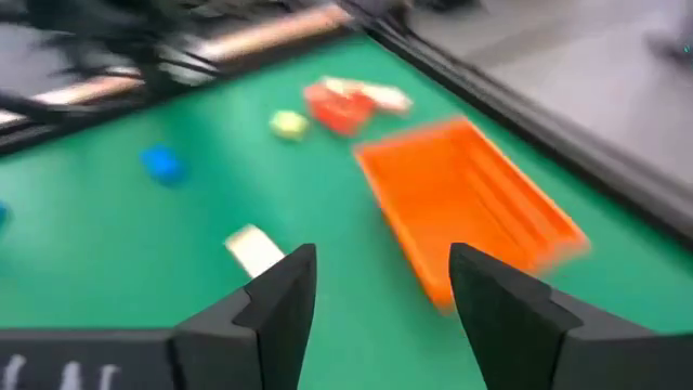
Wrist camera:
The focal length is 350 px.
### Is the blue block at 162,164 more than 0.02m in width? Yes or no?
Yes.

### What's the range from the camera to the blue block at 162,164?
About 398mm from the camera.

